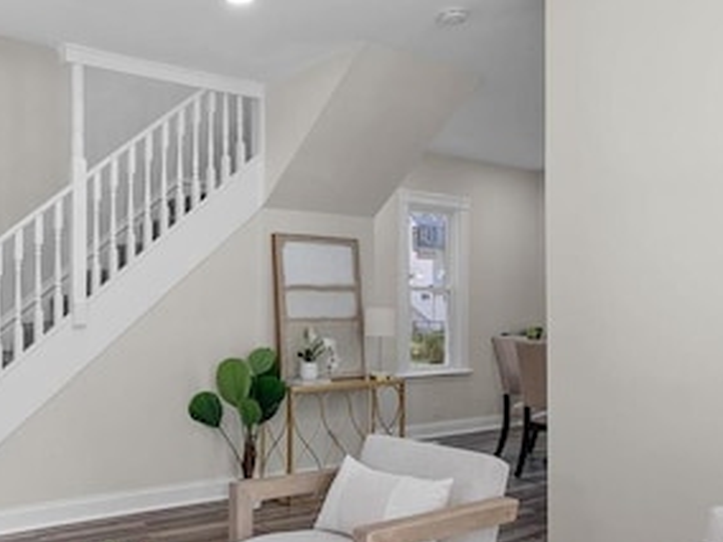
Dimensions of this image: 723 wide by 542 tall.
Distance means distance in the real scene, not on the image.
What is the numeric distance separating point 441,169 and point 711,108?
4697 millimetres

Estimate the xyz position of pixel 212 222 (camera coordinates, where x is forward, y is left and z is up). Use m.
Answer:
(4.85, 1.01, 0.32)

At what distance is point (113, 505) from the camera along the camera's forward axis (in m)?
4.25

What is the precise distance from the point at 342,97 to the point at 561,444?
2.48 m

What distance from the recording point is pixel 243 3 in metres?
3.75

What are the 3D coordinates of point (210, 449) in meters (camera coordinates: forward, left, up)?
(4.77, 1.02, -1.19)

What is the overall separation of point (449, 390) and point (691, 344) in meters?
4.64

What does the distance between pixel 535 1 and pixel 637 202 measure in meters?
1.40

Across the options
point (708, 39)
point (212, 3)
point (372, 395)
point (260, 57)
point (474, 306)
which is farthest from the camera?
point (474, 306)

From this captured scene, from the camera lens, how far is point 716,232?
9.33 ft

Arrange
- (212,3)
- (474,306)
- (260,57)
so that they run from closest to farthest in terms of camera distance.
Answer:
(212,3) → (260,57) → (474,306)

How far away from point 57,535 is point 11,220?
2196 millimetres

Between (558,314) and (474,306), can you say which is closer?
(558,314)

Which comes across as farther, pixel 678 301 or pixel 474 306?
pixel 474 306

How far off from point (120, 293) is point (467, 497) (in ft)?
8.82

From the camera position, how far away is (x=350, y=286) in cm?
559

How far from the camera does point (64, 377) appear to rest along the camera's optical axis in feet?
13.4

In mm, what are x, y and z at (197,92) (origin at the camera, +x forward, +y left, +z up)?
(4932, 1130, 1196)

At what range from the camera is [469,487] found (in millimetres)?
2537

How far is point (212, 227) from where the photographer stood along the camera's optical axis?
15.9 feet

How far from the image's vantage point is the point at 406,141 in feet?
17.2

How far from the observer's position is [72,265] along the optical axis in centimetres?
413
